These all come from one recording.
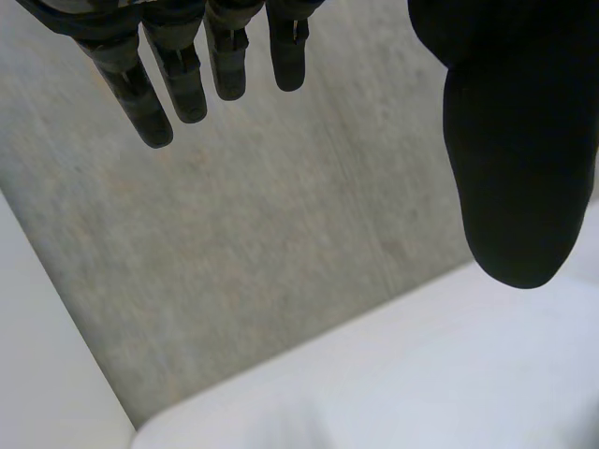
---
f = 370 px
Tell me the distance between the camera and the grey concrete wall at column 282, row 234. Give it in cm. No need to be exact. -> 71
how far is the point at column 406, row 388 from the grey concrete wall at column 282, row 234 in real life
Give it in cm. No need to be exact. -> 34
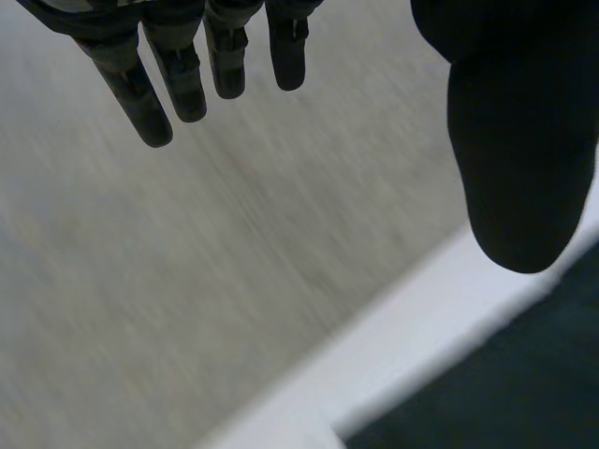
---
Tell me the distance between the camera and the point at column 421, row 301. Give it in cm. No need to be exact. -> 60
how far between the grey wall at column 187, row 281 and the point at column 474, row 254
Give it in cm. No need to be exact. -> 49
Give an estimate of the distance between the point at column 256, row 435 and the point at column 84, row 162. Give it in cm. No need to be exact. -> 51
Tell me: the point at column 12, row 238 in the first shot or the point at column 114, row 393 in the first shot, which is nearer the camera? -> point at column 12, row 238 in the first shot
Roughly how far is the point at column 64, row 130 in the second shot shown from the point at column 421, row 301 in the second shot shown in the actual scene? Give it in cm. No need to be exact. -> 64
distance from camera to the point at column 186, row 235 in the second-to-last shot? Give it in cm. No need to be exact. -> 68
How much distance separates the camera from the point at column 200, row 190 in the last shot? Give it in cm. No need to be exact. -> 64
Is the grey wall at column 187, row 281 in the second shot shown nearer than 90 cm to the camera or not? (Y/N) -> Y
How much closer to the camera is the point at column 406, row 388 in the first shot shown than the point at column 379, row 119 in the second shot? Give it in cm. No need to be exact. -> 23
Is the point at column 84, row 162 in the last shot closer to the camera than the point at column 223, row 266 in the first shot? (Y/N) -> Y
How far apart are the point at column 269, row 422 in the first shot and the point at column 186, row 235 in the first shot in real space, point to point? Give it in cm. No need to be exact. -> 35
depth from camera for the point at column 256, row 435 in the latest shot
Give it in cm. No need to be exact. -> 54
